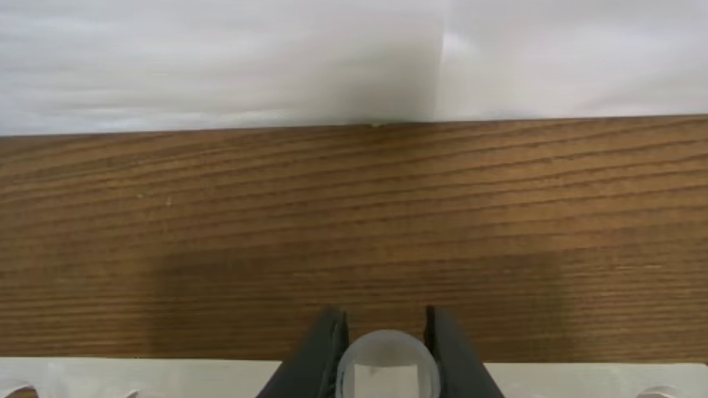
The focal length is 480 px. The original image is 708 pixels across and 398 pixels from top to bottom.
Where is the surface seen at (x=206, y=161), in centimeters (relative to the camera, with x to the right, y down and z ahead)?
(-7.9, -2.1, 26.5)

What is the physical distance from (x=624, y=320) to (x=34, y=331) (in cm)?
26.4

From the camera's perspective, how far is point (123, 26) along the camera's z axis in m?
0.22

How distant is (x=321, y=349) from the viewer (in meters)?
0.08

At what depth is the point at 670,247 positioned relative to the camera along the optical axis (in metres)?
0.21

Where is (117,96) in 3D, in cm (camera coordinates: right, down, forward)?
(-12.4, -5.4, 25.9)

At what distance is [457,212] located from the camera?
0.768 ft

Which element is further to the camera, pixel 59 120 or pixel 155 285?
pixel 59 120

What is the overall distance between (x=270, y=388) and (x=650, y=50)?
22.7 centimetres

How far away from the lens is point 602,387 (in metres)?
0.12

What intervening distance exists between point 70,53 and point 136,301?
121mm

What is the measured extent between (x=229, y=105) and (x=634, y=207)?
0.705 feet

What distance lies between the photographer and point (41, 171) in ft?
0.90

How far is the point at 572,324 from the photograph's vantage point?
0.664 feet

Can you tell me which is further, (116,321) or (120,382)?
(116,321)

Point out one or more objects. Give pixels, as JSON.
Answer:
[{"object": "clear test tube", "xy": [387, 389]}]

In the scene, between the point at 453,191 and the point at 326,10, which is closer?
the point at 326,10

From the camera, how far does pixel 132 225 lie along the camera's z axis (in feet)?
0.82
